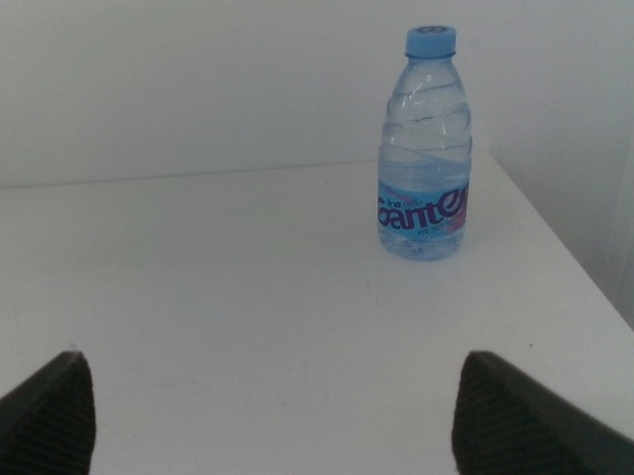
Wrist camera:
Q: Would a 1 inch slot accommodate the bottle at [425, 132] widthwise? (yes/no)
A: No.
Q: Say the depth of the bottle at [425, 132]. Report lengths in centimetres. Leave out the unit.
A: 40.4
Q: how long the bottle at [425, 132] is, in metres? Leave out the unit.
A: 0.164
